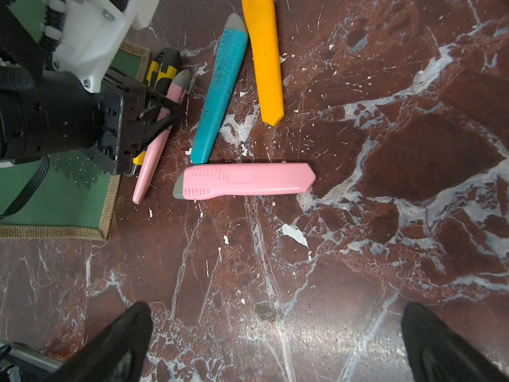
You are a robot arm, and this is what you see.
Q1. What is the remaining forward travel for the fingers to reach the wide pink knife near (246, 180)?
A1. 0.147 m

Q2. If you want to line up with the wide pink knife near (246, 180), is it a left or a right move?
A2. Left

